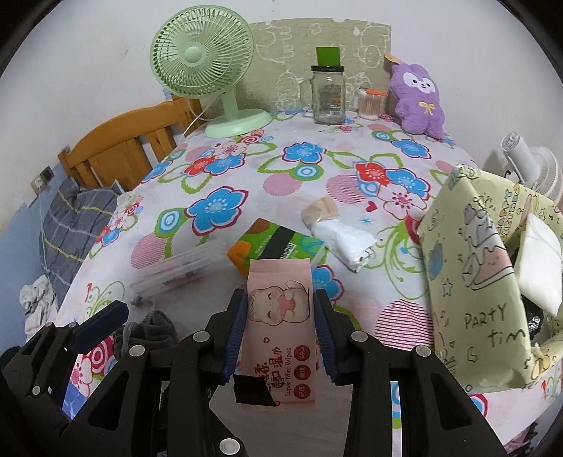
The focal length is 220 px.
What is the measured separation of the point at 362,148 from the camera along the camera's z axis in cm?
34.3

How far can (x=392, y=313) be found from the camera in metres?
0.156

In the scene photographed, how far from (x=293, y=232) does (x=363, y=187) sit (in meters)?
0.136

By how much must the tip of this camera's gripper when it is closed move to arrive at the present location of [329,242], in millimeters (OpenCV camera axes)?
(45, -35, 70)

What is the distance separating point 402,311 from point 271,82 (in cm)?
61.1

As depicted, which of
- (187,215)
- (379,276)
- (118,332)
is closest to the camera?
(118,332)

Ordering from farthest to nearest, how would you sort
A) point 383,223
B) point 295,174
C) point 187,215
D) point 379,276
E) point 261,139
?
point 261,139 → point 295,174 → point 187,215 → point 383,223 → point 379,276

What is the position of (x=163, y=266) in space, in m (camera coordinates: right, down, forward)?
(-0.111, 0.024, 0.186)

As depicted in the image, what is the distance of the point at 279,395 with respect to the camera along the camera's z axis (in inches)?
3.61

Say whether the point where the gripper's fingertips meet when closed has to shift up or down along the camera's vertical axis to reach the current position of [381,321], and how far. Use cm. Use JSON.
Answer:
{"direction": "down", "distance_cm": 2.9}

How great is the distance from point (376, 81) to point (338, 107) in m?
0.200

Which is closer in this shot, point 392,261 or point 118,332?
point 118,332

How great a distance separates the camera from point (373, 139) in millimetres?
367

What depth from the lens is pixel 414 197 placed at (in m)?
0.244

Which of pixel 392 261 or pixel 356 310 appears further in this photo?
pixel 392 261

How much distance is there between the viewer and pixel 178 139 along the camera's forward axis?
63.9 centimetres

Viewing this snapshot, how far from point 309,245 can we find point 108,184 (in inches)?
42.44

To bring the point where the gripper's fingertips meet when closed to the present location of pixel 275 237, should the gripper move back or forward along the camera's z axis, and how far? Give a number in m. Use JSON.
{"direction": "forward", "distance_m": 0.064}

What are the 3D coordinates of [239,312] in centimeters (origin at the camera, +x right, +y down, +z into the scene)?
(-1.9, 3.4, 9.9)

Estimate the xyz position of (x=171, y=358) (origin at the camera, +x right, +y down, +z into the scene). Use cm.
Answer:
(-4.2, 4.5, 6.8)

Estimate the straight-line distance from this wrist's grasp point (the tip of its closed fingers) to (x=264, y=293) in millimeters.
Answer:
12

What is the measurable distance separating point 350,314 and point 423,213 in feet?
0.539

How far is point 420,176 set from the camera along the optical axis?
275 mm

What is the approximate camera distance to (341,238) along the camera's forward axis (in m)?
0.186

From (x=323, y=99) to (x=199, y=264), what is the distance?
1.357 ft

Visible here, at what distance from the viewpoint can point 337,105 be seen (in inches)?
15.31

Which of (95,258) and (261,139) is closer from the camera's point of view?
(95,258)
